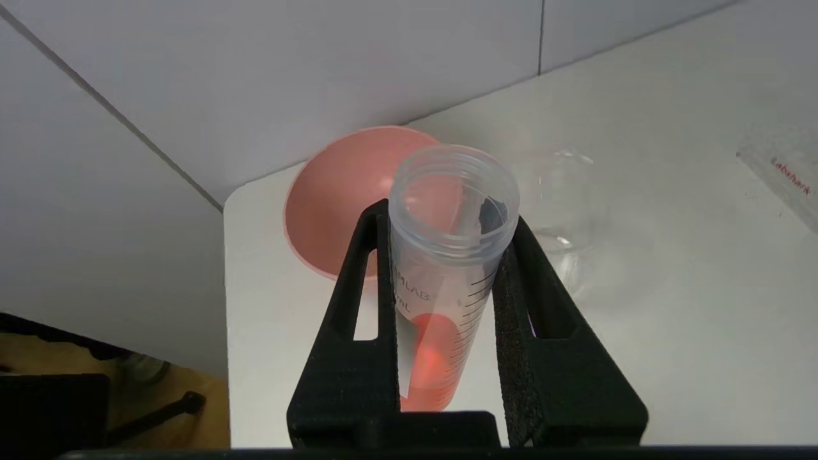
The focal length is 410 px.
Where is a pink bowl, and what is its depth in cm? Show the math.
Pixel: (345, 179)
Edge pixels: (296, 254), (392, 126)
Apparent size = √((392 − 296)² + (254 − 126)²) = 160 px
Real size ≈ 13.9 cm
Depth = focal length × real size ÷ apparent size = 410 × 13.9 ÷ 160 = 35.6 cm
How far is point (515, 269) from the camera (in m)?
0.100
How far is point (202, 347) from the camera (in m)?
0.876
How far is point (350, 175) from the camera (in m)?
0.391
